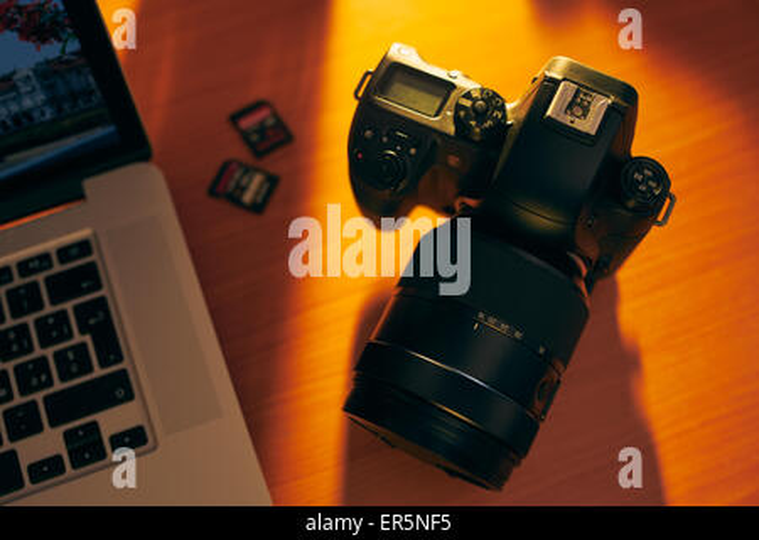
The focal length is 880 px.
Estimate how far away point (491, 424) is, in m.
0.35
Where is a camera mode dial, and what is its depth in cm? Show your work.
Location: (481, 115)
Edges: (468, 90), (493, 142)
Size in pixels = sqrt((493 - 468)^2 + (142 - 90)^2) = 58 px
True size ≈ 2.4 cm
Depth = focal length * true size / size in pixels = 880 * 2.4 / 58 = 36.4 cm
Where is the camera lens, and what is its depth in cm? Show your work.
Location: (469, 360)
Edges: (405, 448), (540, 259)
Size in pixels = sqrt((540 - 405)^2 + (448 - 259)^2) = 232 px
True size ≈ 9.6 cm
Depth = focal length * true size / size in pixels = 880 * 9.6 / 232 = 36.4 cm
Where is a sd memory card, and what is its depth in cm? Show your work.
Location: (243, 184)
Edges: (215, 178), (272, 191)
Size in pixels = sqrt((272 - 215)^2 + (191 - 178)^2) = 58 px
True size ≈ 2.9 cm
Depth = focal length * true size / size in pixels = 880 * 2.9 / 58 = 44.0 cm
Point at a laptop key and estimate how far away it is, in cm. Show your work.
Location: (88, 399)
Edges: (48, 412), (130, 383)
Size in pixels = sqrt((130 - 48)^2 + (412 - 383)^2) = 87 px
True size ≈ 3.7 cm
Depth = focal length * true size / size in pixels = 880 * 3.7 / 87 = 37.4 cm
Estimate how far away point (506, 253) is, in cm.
37.1
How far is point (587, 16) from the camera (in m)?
0.46
